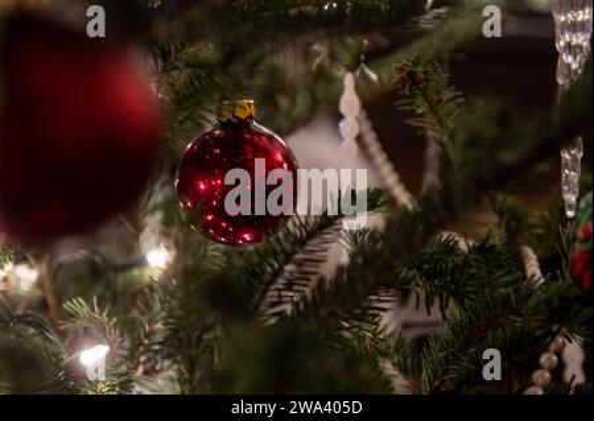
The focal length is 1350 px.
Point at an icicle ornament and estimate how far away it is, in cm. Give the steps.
Pixel: (349, 118)
Endpoints: (349, 71), (351, 159)
Apparent size = √((351 − 349)² + (159 − 71)²) = 88 px
True size ≈ 5.9 cm
Depth = focal length × true size / apparent size = 1350 × 5.9 / 88 = 90.5 cm
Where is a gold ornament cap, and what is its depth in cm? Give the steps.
Pixel: (236, 110)
Endpoints: (218, 112), (255, 107)
Apparent size = √((255 − 218)² + (112 − 107)²) = 37 px
True size ≈ 1.8 cm
Depth = focal length × true size / apparent size = 1350 × 1.8 / 37 = 65.7 cm
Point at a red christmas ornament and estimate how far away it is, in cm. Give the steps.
Pixel: (246, 159)
Endpoints: (230, 243), (243, 100)
Apparent size = √((243 − 230)² + (243 − 100)²) = 144 px
True size ≈ 6.6 cm
Depth = focal length × true size / apparent size = 1350 × 6.6 / 144 = 61.9 cm
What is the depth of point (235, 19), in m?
0.583
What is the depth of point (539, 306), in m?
0.613
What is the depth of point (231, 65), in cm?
66.1
